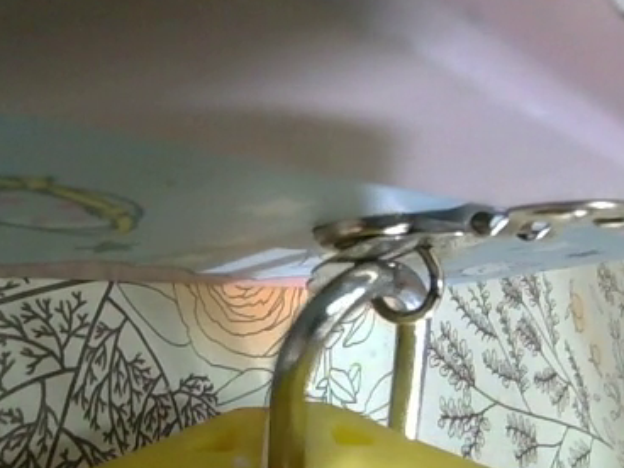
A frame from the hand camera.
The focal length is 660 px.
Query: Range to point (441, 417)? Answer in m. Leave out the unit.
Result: 0.158
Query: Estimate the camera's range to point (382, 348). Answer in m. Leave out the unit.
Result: 0.145
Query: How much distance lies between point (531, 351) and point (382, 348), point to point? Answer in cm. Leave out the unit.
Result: 7.8
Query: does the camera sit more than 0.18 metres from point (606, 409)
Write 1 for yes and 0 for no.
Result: 1
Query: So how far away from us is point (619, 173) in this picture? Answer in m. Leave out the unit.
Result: 0.049
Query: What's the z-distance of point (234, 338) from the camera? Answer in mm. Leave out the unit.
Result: 113
